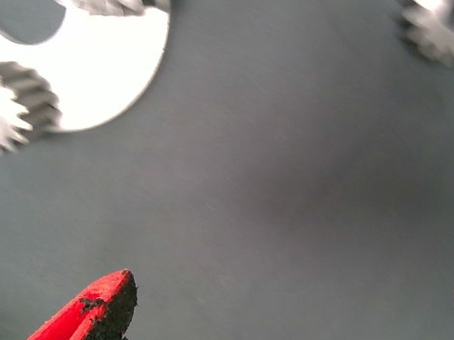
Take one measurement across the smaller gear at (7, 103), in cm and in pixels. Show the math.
True size ~ 4.3 cm
Opposite edges: (7, 62), (7, 150)
Size in pixels = 150 - 62 = 88 px
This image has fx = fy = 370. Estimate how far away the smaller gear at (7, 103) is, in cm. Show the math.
Depth = focal length * true size / size in pixels = 370 * 4.3 / 88 = 18.1 cm
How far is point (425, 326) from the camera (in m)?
0.262
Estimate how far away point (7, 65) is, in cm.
17.7
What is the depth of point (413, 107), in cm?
19.8
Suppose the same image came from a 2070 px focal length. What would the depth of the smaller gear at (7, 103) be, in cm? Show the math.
Depth = focal length * true size / size in pixels = 2070 * 4.3 / 88 = 101.1 cm
